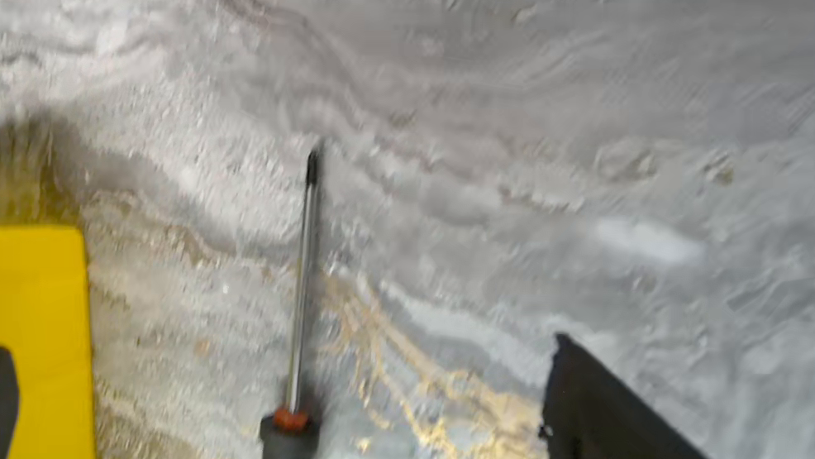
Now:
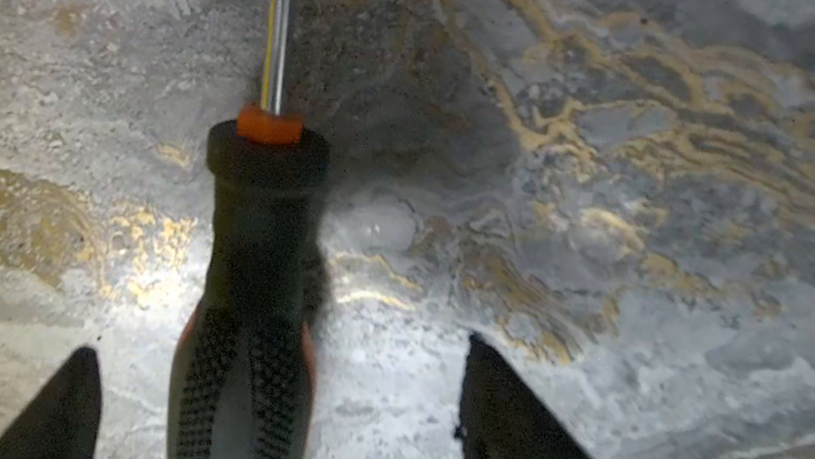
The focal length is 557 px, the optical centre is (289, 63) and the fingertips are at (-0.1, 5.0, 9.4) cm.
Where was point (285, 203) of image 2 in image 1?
out of view
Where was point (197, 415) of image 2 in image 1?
out of view
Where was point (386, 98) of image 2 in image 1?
[351, 406]
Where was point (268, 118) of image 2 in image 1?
[288, 415]
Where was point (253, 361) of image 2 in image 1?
out of view
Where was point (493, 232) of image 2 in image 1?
out of view
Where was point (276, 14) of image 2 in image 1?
[296, 355]
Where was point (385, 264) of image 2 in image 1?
out of view
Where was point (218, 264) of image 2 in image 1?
out of view
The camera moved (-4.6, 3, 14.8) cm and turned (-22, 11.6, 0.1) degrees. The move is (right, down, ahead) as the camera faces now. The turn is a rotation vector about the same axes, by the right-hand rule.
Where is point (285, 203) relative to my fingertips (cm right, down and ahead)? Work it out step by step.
Match in image 1: out of view, so can't triangulate
Depth ≈ 10.6 cm
Right of the camera ≈ -0.1 cm
Down from the camera ≈ 2.5 cm
From the fingertips = (right, down, depth) − fingertips = (-0.1, 2.5, 10.6) − (-0.1, 5.0, 9.4) = (0.0, -2.5, 1.2) cm
If I closed now, would that point be between the fingertips? no
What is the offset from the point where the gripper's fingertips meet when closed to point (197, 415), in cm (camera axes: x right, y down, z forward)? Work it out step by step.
Match in image 1: out of view, so can't triangulate
Depth ≈ 10.9 cm
Right of the camera ≈ -1.8 cm
Down from the camera ≈ 6.5 cm
From the fingertips = (right, down, depth) − fingertips = (-1.8, 6.5, 10.9) − (-0.1, 5.0, 9.4) = (-1.7, 1.5, 1.5) cm
If I closed now, would that point be between the fingertips? no
